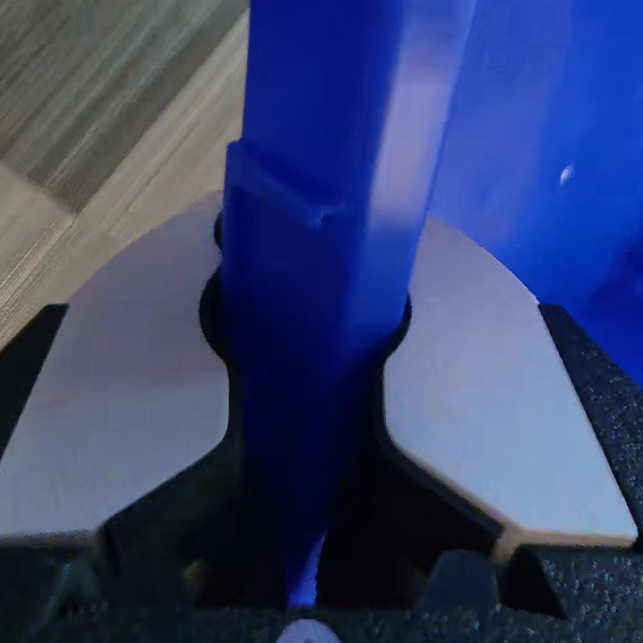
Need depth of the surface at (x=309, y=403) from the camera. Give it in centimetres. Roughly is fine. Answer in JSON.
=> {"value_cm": 9}
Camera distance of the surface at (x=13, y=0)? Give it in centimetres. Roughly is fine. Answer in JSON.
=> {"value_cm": 103}
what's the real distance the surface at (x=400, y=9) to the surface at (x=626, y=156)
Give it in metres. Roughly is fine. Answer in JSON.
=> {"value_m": 0.23}
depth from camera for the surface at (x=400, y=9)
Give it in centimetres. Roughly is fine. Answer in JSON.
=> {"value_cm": 6}
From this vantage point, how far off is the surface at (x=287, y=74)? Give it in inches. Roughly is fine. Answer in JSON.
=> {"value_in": 3}
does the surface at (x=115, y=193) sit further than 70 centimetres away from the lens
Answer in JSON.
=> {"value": true}
